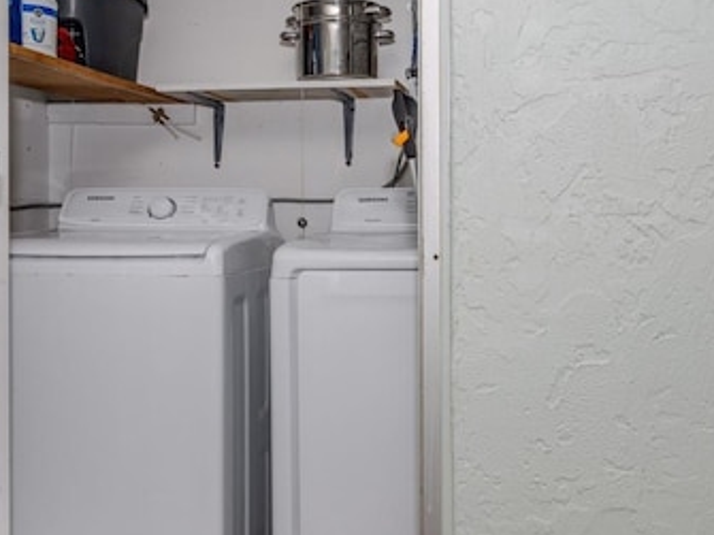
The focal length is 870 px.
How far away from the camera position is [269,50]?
2.62 metres

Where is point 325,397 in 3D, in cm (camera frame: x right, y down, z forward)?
(-7, 29, 193)

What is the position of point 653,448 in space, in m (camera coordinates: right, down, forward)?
(0.45, 0.28, 1.32)

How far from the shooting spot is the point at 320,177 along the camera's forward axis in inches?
103

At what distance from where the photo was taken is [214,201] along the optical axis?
2.45m

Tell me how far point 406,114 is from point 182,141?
0.83 meters

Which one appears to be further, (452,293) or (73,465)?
(73,465)

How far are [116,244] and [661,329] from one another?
124 centimetres

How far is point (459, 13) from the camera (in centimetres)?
132

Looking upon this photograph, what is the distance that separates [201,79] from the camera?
2.67 meters

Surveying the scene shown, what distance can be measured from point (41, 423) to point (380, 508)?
2.61ft

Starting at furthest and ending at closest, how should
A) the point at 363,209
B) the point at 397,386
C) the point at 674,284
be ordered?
the point at 363,209 > the point at 397,386 > the point at 674,284

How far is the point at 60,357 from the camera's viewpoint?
1.99 m

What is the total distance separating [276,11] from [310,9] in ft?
1.25

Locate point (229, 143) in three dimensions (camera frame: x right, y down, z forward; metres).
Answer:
(-0.39, -0.38, 2.66)

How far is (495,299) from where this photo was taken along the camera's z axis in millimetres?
1340

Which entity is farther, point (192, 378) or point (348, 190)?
point (348, 190)

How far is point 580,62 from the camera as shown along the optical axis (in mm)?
1298

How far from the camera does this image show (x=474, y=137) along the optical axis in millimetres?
1329

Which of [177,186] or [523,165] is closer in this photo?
[523,165]

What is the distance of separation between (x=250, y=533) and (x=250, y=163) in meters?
1.09

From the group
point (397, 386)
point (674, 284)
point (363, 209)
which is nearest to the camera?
point (674, 284)

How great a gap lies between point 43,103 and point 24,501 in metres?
1.23
